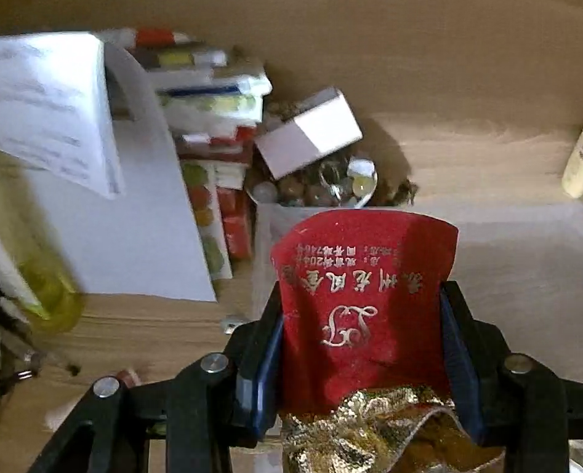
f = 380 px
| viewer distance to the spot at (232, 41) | 266 mm. |
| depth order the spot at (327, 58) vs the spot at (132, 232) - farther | The spot at (327, 58). |
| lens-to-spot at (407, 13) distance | 251 mm. |
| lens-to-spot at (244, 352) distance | 89 mm. |
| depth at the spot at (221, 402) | 78 mm. |
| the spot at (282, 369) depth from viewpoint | 94 mm. |
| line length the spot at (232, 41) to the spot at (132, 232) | 162 mm. |
